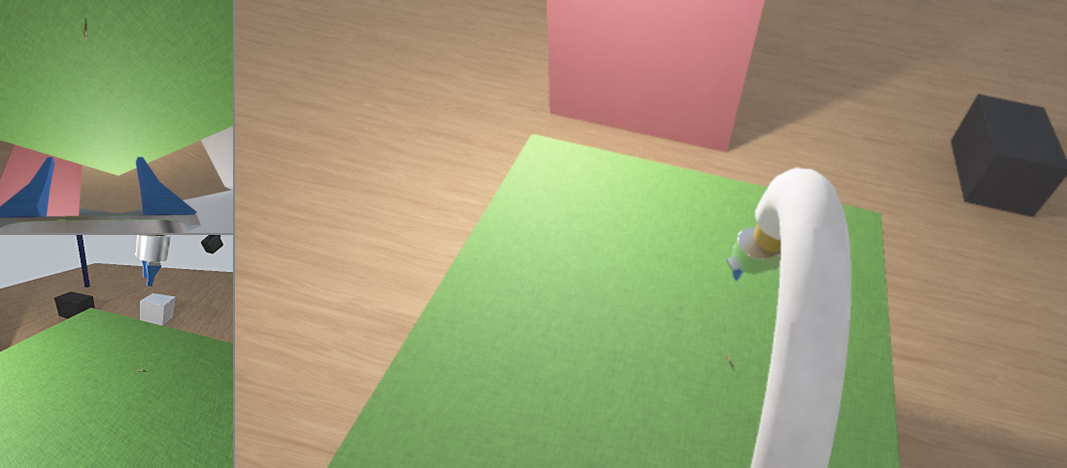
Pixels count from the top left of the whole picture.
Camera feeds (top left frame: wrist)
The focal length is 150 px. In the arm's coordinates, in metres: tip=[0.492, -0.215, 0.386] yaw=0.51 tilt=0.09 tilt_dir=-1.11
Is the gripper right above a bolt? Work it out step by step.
Bolt: at (85, 31)
Going straight down, the gripper lands at: (96, 29)
Offset right in the image ≈ -0.021 m
Offset up in the image ≈ -0.003 m
Image right, in the arm's axes = (cos(yaw), sin(yaw)) = (cos(0.51), sin(0.51)) = (0.873, 0.488)
Image up, in the arm's axes = (-sin(yaw), cos(yaw)) = (-0.488, 0.873)
Move = offset right * image right + offset up * image up = -0.021 * (0.873, 0.488) + (-0.003) * (-0.488, 0.873) = (-0.017, -0.013) m
Goal = tip + move = (0.492, -0.215) + (-0.017, -0.013) = (0.475, -0.228) m
Length of the move = sqrt((-0.017)^2 + (-0.013)^2) = 0.021 m
Lined up (within 0.02 m)? 0.021 >= 0.02, so no
